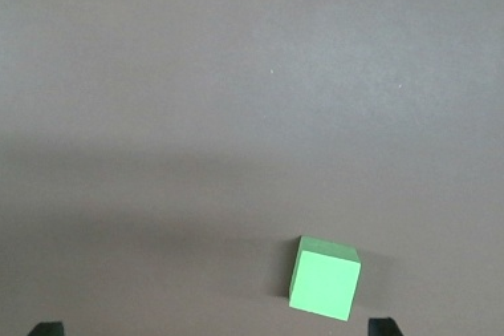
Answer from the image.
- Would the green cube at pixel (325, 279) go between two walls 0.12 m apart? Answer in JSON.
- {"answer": true}
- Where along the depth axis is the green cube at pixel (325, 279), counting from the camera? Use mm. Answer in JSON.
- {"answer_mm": 507}
